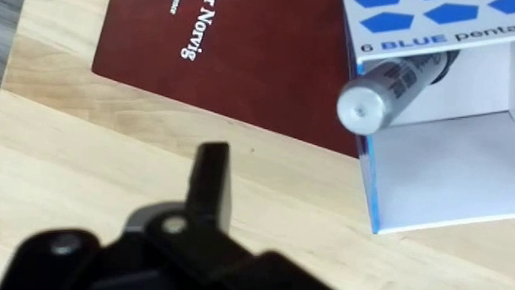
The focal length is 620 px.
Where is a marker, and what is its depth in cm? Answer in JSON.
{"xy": [382, 92], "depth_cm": 21.3}
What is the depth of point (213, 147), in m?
0.147
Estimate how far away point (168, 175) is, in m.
0.423
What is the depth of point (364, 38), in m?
0.260
